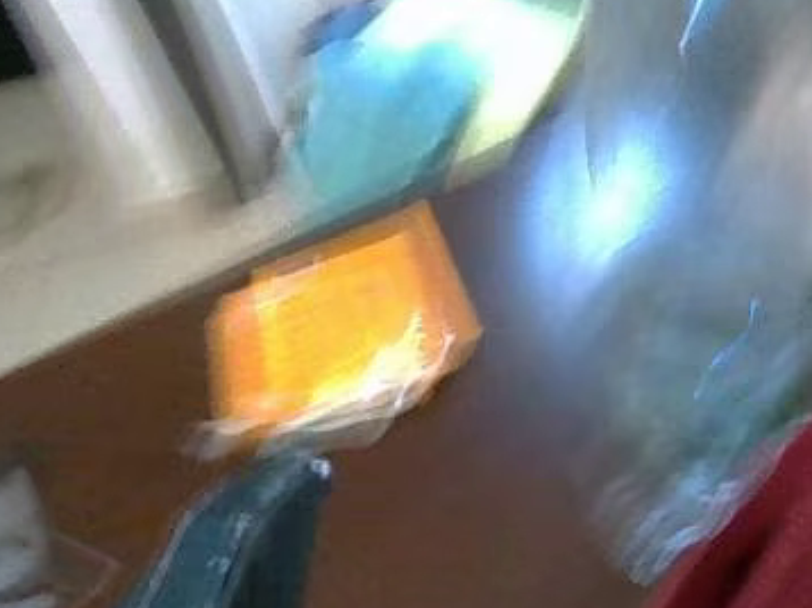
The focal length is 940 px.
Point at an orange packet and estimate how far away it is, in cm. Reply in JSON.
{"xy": [336, 307], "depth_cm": 56.1}
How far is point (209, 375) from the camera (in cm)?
54.3
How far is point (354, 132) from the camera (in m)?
0.997
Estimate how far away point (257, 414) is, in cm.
50.9
